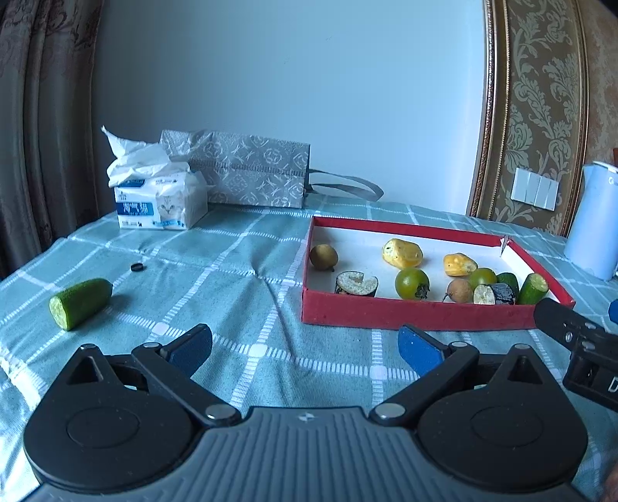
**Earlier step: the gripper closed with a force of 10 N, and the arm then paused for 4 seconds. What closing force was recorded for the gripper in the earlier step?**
10 N

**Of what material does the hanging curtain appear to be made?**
Woven fabric

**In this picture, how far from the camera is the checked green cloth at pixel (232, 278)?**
Around 29.1 centimeters.

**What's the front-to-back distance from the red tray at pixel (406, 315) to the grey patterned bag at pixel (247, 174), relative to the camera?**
Depth difference is 26.5 centimeters.

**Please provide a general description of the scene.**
A black gripper faces a table with a blue-green checked covering, set before a pale blue wall. A shallow red-sided tray with a white interior holds several fruit and vegetable items, and a piece of cucumber lies at the left. A light blue jug stands at the right edge, and a dark curtain hangs at the left.

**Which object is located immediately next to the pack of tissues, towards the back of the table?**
A grey patterned bag lies next to the pack of tissues.

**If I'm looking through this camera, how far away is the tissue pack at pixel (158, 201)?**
It's roughly 37.2 centimeters from the lens.

